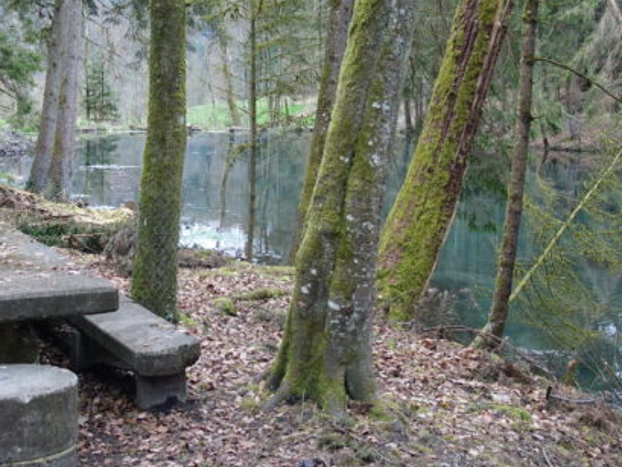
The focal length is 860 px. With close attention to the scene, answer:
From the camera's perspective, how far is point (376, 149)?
4605mm

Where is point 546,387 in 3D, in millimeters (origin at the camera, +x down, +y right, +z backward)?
(1082, 1676, -6463)

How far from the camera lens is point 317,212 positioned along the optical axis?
186 inches

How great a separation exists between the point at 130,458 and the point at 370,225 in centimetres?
170

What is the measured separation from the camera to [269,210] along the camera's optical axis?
1954cm

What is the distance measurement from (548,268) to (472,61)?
6.91 feet

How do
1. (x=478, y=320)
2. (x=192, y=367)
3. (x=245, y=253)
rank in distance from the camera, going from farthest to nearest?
(x=245, y=253) > (x=478, y=320) > (x=192, y=367)

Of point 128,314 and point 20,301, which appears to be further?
point 128,314

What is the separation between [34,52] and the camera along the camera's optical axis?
799 inches

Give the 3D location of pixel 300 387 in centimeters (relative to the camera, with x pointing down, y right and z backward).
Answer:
(82, -7, -477)

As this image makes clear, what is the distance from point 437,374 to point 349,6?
4.21m

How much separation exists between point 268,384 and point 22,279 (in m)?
1.54

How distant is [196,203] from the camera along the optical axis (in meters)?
22.0

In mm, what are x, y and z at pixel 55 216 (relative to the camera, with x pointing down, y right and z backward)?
(-229, -3427, -11337)

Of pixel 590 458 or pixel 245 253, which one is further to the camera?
pixel 245 253

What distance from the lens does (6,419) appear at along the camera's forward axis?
12.0 feet

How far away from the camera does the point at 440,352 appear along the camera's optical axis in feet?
23.0

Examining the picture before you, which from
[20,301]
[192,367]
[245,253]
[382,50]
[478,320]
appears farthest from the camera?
[245,253]

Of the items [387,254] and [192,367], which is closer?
[192,367]

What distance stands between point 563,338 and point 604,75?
40.7 ft

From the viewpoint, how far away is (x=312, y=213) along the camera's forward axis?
473cm

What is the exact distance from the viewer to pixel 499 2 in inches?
316

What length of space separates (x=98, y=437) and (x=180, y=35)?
2603mm
